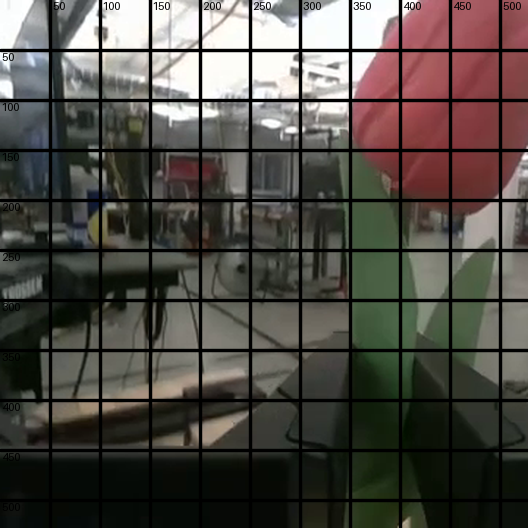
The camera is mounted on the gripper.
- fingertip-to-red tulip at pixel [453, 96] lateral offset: right 12 millimeters
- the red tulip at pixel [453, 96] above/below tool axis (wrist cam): up 54 millimeters
